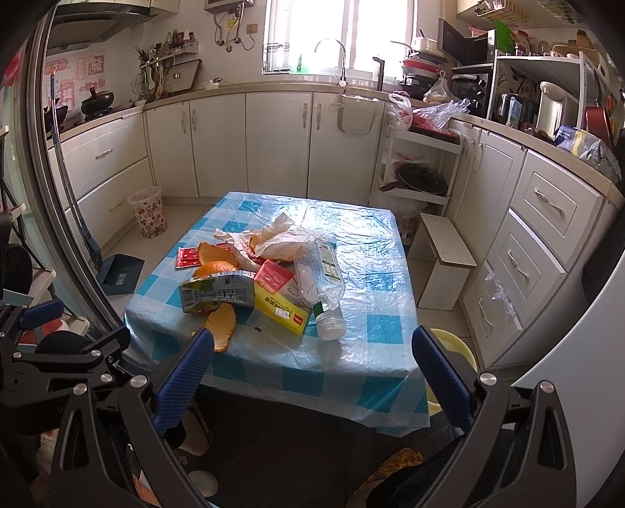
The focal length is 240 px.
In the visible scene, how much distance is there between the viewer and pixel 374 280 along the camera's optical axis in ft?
1.446

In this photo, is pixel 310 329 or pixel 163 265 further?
pixel 163 265

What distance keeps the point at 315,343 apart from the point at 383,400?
12.7cm

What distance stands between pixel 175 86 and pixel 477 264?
2.248 meters

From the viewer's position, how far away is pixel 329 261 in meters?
0.377

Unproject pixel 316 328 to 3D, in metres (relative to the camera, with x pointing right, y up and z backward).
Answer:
(0.006, -0.109, -0.347)

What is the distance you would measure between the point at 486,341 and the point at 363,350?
25.57 inches

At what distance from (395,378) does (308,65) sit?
1.917m

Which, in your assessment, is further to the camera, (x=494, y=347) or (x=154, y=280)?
(x=494, y=347)

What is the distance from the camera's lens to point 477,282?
0.773 metres

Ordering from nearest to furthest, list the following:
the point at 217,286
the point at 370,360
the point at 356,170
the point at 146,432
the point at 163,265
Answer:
the point at 146,432
the point at 370,360
the point at 217,286
the point at 163,265
the point at 356,170

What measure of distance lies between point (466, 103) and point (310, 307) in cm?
117.2

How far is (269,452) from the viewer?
481 millimetres

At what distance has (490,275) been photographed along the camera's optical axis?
26.65 inches

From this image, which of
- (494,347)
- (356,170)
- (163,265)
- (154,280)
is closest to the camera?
(154,280)

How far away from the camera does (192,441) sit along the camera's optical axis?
1.278 ft

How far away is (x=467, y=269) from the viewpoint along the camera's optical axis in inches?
31.91

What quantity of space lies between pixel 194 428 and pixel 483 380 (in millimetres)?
644

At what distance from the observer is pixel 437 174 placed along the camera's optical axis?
1.123 meters

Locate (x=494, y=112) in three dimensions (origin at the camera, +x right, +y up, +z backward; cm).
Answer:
(91.8, 72.5, -80.5)

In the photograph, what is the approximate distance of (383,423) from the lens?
0.263 m

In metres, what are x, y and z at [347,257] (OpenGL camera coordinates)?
(0.072, -0.006, -0.493)

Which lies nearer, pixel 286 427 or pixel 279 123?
pixel 286 427
